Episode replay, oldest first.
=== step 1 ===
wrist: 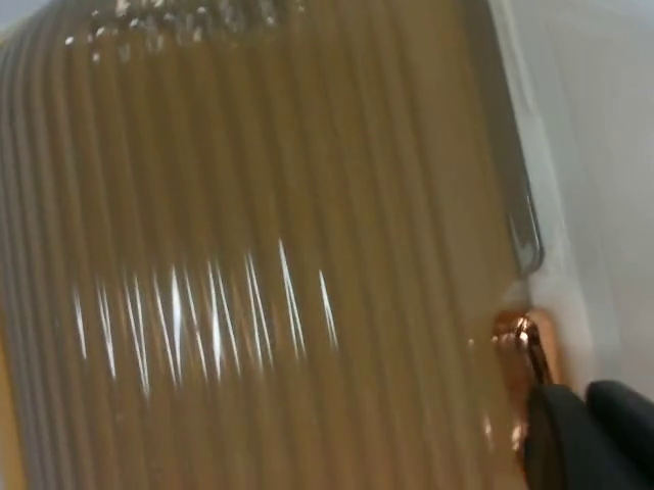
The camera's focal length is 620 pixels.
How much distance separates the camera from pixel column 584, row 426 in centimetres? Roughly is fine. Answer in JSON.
{"result_cm": 12}
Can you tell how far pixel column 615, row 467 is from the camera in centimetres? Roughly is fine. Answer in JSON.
{"result_cm": 11}
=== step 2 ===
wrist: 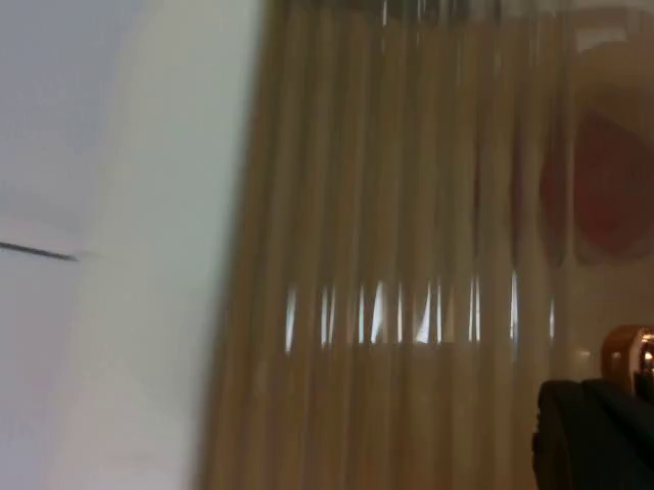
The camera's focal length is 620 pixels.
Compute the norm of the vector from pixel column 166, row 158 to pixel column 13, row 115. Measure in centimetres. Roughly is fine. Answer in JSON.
{"result_cm": 11}
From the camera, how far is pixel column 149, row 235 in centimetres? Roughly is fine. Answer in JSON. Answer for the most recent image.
{"result_cm": 44}
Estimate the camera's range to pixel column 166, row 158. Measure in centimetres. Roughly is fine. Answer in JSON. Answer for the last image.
{"result_cm": 44}
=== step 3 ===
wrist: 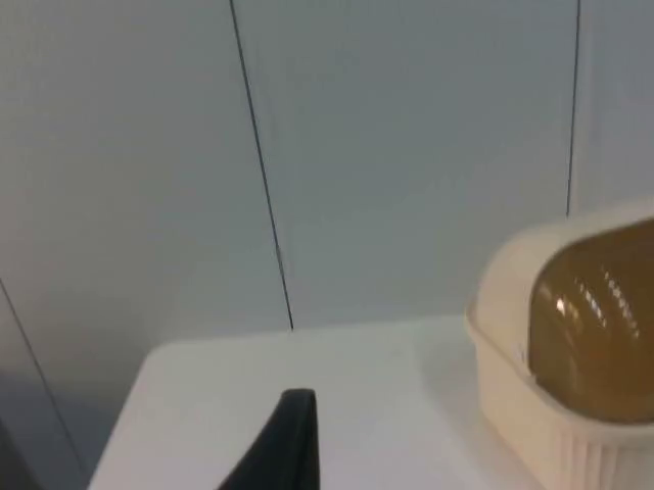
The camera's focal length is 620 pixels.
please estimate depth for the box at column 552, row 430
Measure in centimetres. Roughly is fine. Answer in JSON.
{"result_cm": 56}
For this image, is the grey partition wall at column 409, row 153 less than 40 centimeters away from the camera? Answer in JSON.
{"result": false}
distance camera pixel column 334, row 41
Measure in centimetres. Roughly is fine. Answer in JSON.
{"result_cm": 74}
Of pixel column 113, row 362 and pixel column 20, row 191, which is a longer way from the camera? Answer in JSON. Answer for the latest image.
{"result": "pixel column 113, row 362"}
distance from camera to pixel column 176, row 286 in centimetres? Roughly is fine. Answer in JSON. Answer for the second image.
{"result_cm": 46}
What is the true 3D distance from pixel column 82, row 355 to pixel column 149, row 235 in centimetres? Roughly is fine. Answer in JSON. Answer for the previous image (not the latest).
{"result_cm": 9}
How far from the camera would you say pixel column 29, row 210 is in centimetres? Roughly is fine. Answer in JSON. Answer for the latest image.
{"result_cm": 83}
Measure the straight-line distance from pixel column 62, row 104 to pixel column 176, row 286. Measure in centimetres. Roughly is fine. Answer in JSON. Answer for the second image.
{"result_cm": 15}
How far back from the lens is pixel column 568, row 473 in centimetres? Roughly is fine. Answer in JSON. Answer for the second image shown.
{"result_cm": 11}
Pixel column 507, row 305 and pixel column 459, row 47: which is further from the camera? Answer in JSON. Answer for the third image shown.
{"result": "pixel column 459, row 47"}
